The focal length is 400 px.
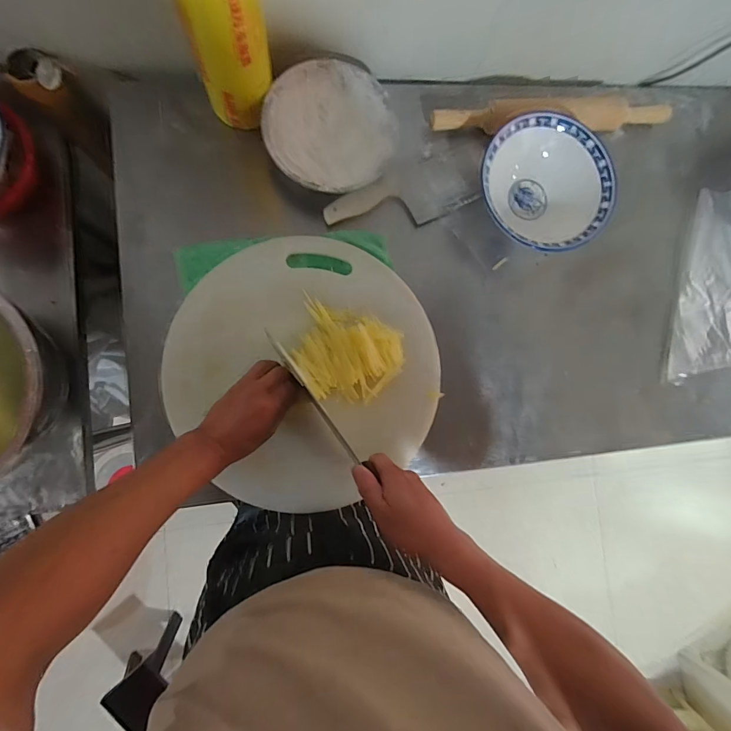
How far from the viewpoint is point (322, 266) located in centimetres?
56.6

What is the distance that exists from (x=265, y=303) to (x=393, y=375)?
206 mm

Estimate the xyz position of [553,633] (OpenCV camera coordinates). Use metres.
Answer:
(0.168, 0.239, 0.352)

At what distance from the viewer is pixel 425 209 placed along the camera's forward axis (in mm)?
594

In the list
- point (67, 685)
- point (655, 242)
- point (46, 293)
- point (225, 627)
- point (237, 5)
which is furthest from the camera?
point (67, 685)

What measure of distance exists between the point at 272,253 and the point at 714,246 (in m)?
0.72

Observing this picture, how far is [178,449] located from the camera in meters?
0.42

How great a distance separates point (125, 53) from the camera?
53.5 centimetres

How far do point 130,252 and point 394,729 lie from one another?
583 mm

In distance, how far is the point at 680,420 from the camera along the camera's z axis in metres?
0.64

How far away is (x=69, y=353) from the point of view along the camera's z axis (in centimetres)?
57.9

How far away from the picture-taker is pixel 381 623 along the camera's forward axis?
0.32m

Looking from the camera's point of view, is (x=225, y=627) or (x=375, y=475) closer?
(x=225, y=627)

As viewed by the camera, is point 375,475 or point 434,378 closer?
point 375,475

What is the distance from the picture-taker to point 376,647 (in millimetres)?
302

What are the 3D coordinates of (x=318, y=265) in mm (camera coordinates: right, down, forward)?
(-68, -143, 565)

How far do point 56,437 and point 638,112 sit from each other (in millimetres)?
1003

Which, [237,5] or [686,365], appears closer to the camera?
[237,5]

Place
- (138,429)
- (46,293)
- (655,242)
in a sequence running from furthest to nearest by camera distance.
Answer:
(655,242)
(46,293)
(138,429)

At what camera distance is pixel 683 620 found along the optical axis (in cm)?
155.9

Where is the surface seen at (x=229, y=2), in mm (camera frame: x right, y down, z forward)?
(-134, -357, 388)

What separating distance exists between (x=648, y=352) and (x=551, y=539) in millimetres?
1171

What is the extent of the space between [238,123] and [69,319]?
1.229 ft
